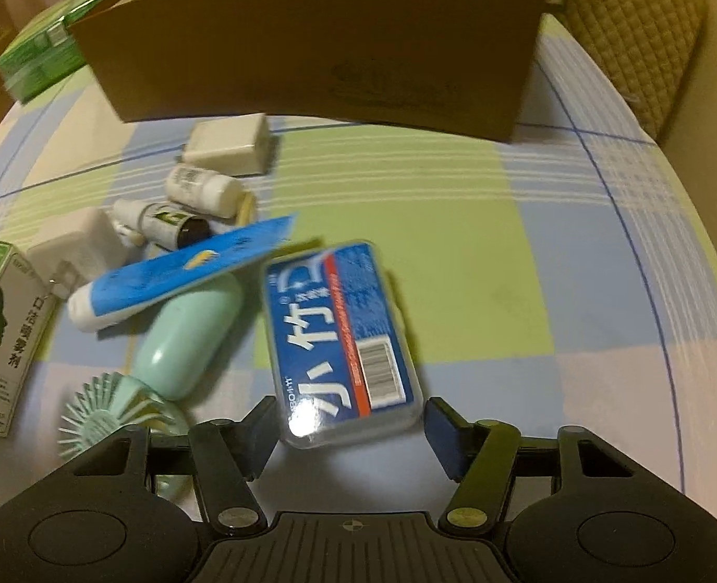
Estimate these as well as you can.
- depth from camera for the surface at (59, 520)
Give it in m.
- 0.042m.
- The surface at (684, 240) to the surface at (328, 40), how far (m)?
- 0.271m.
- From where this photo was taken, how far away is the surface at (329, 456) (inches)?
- 6.3in.
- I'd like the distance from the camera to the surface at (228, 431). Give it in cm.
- 9.7cm.
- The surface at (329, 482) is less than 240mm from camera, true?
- Yes.
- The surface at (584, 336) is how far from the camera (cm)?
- 17.7cm.
